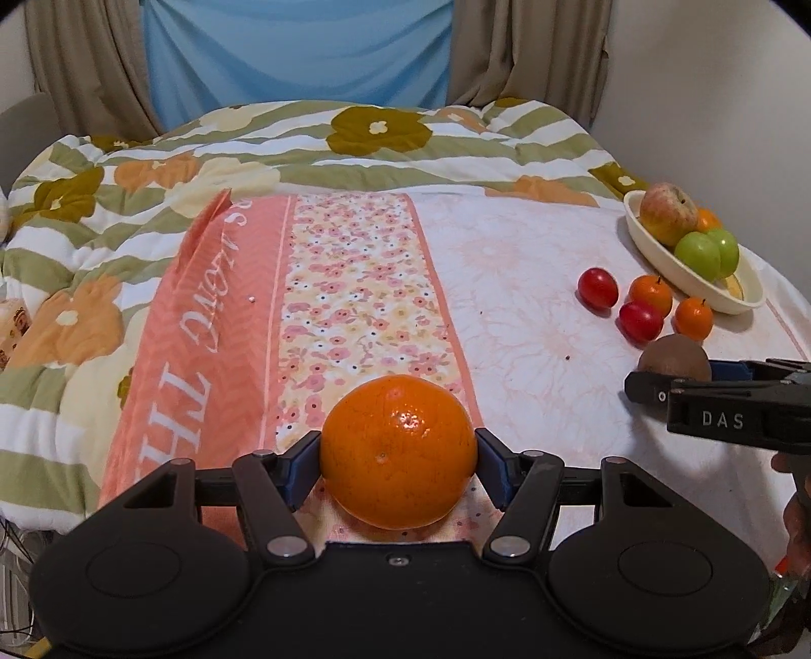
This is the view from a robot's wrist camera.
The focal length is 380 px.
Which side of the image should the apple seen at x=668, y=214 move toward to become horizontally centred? left
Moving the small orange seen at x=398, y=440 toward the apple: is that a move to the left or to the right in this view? right
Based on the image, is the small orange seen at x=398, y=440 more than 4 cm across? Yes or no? yes
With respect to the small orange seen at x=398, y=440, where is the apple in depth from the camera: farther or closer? farther
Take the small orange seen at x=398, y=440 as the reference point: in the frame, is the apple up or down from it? up
